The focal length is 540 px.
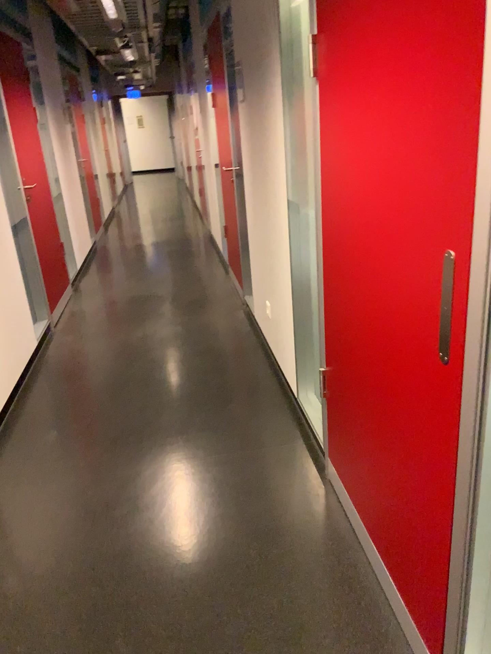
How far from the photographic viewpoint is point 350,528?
1924mm

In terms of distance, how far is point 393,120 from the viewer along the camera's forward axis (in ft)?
3.87

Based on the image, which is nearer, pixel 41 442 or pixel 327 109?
pixel 327 109

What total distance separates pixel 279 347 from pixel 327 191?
4.03 feet

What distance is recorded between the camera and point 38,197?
166 inches

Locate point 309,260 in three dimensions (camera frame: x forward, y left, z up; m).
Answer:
(2.26, -0.27, 0.25)

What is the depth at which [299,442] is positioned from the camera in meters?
2.51

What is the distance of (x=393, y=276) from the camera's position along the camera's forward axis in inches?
51.3

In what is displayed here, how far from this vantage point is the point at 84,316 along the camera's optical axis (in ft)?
14.6

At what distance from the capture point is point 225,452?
2473 mm

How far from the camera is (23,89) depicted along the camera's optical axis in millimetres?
4047

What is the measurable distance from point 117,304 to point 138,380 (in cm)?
161

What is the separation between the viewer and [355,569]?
5.78 feet

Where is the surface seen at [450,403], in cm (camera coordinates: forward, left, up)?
(108, -41, -17)

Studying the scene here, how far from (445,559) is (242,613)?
723 mm

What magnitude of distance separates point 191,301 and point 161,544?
2.84 metres

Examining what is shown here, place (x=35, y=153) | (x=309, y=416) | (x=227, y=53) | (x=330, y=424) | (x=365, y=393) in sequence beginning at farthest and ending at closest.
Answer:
(x=35, y=153)
(x=227, y=53)
(x=309, y=416)
(x=330, y=424)
(x=365, y=393)

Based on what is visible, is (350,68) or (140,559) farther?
(140,559)

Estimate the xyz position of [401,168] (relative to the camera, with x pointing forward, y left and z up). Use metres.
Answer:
(1.17, -0.34, 0.33)

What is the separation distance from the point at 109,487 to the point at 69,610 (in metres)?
0.61

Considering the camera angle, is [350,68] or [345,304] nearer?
[350,68]

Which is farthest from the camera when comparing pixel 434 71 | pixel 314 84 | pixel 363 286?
pixel 314 84

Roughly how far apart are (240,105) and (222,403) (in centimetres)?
160
